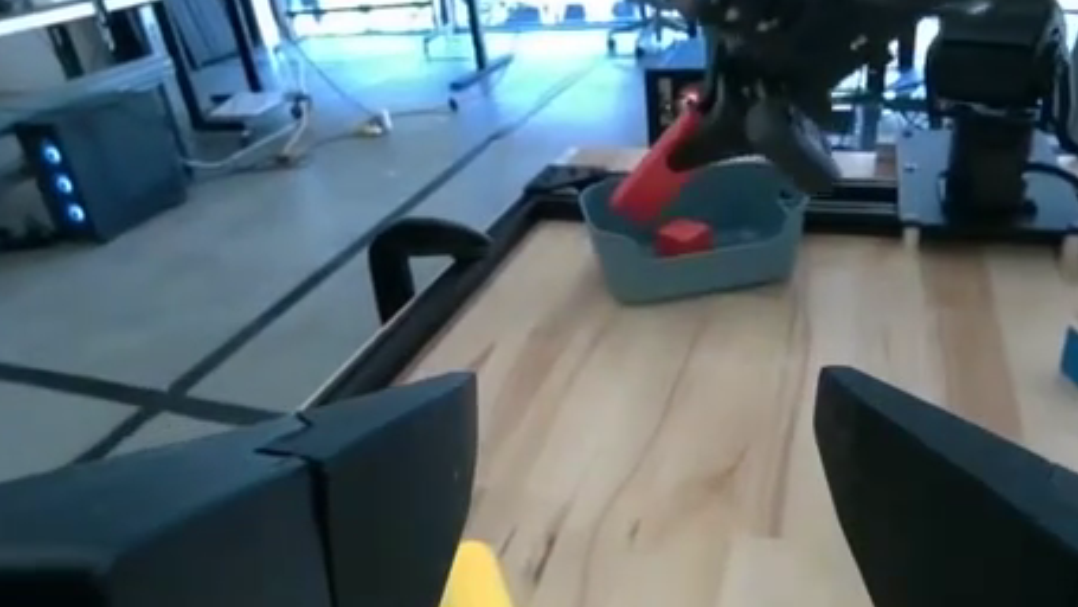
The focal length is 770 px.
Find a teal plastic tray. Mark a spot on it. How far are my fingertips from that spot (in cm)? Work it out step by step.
Where the fingertips would meet: pixel (645, 405), depth: about 11.0 cm
Teal plastic tray: pixel (742, 200), depth: about 60.0 cm
Forward = object depth - fingertip depth = 60.0 - 11.0 = 49.0 cm
Right of the fingertips: about 12.2 cm
Down from the fingertips: about -7.4 cm
Straight-line distance = sqrt(forward^2 + right^2 + down^2) = sqrt(49.0^2 + 12.2^2 + (-7.4)^2) = 51.0 cm
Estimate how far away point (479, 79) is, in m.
4.448
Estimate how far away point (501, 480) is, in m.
0.401
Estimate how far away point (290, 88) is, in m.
4.356
